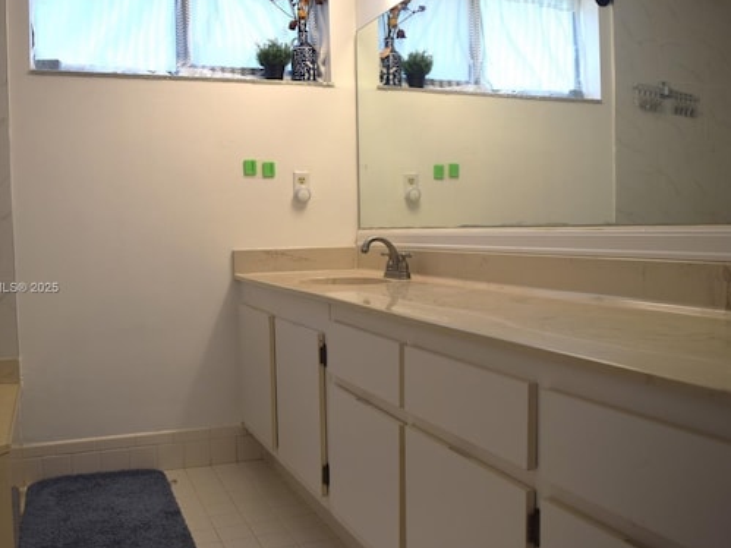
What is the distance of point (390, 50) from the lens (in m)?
3.11

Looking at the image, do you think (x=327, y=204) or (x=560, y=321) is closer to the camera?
(x=560, y=321)

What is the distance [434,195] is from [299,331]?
0.96 metres

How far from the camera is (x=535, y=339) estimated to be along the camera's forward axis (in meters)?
1.17

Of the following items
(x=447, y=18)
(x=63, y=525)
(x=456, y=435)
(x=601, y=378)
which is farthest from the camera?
(x=447, y=18)

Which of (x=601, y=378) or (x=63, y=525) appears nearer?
(x=601, y=378)

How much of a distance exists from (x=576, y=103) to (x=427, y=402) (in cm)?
126

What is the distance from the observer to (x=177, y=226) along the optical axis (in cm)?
297

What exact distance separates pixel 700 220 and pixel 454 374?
71 centimetres

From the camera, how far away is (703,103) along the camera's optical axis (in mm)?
1748

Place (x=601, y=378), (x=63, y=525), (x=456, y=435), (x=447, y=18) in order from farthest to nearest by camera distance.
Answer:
(x=447, y=18)
(x=63, y=525)
(x=456, y=435)
(x=601, y=378)

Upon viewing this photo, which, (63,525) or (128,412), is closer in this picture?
(63,525)

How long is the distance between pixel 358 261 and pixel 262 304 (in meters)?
0.66

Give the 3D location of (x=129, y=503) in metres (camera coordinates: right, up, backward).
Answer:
(-0.86, -0.84, -2.57)

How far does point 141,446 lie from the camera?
294 cm

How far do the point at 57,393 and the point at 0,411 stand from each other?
522 millimetres

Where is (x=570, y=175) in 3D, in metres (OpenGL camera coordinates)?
(0.63, 0.30, -2.22)

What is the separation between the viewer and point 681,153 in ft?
5.93

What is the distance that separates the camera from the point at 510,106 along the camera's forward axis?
2.60 metres

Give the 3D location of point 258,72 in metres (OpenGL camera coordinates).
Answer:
(-0.47, 0.88, -3.14)

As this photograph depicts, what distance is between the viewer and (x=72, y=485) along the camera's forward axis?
8.89ft

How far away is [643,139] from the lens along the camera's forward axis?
76.5 inches

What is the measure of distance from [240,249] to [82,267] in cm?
65
